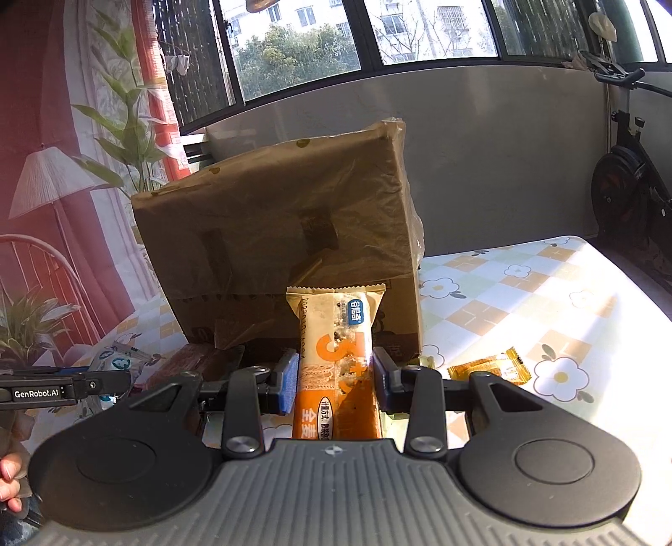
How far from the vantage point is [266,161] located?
0.780 feet

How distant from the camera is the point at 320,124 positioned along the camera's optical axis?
1.379 metres

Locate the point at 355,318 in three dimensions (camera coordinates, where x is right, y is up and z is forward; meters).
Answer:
(0.010, -0.017, 0.134)

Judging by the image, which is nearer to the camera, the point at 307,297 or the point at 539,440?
the point at 539,440

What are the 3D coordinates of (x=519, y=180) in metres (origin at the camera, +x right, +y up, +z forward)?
(0.956, 0.496, 1.350)

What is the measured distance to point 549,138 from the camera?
1218mm

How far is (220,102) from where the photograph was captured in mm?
1513

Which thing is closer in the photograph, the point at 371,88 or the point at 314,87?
the point at 371,88

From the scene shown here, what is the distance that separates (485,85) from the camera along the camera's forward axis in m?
1.180

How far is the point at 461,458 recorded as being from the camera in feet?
0.165

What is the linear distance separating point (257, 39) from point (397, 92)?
32.71 inches

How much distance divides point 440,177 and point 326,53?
2.895 feet

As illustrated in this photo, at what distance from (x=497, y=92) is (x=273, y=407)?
5.438ft

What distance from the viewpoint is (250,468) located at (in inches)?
1.94

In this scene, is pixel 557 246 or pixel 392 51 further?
pixel 392 51

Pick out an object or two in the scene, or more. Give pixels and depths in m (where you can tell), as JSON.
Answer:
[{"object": "long orange cereal bar", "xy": [336, 319], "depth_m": 0.134}, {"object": "orange packet", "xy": [492, 370]}, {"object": "blue-print pack", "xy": [118, 359], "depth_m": 0.427}, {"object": "brown packet", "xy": [202, 361], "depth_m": 0.312}]

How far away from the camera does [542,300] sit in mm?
321

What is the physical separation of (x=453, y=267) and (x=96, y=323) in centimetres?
72.2
